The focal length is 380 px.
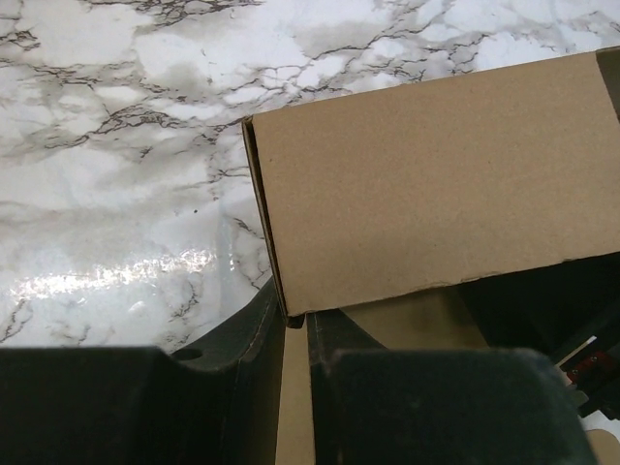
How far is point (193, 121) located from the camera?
0.207 metres

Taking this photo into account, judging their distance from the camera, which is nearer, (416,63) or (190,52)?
(190,52)

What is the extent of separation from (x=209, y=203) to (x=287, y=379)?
101 millimetres

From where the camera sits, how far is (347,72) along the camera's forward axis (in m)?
0.229

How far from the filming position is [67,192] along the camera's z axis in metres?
0.190

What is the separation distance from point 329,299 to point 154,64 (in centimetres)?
18.2

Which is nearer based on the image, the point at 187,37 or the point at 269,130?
the point at 269,130

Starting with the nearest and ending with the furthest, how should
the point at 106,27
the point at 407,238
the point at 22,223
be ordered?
the point at 407,238, the point at 22,223, the point at 106,27

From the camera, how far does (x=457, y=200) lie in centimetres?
10.1

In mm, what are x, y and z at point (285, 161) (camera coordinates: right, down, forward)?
(-8, -21, 106)

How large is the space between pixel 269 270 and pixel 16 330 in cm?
12.2

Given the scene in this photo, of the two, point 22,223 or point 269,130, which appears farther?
point 22,223

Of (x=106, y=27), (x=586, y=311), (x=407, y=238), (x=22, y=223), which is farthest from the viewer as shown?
(x=106, y=27)

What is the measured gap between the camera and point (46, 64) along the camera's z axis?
198 millimetres

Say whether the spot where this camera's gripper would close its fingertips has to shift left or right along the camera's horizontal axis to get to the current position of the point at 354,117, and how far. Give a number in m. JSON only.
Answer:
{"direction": "right", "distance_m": 0.018}

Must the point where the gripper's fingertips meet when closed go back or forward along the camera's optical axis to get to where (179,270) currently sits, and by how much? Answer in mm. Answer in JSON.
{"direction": "forward", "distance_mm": 45}

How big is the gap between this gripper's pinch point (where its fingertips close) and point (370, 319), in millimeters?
75

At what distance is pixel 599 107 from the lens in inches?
4.12

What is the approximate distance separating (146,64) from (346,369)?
8.85 inches

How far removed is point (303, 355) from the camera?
0.657ft

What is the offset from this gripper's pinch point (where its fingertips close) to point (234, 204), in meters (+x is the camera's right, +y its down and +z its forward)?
(-0.036, -0.036, 0.056)

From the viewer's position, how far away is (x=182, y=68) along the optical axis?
0.691 ft

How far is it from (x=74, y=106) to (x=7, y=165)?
0.044 m

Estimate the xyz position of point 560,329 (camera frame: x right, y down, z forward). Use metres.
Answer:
(0.091, 0.034, 0.138)

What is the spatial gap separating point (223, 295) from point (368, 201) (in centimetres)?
12.0

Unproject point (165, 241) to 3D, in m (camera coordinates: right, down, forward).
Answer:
(-0.076, 0.002, 0.195)

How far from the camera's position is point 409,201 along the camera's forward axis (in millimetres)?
101
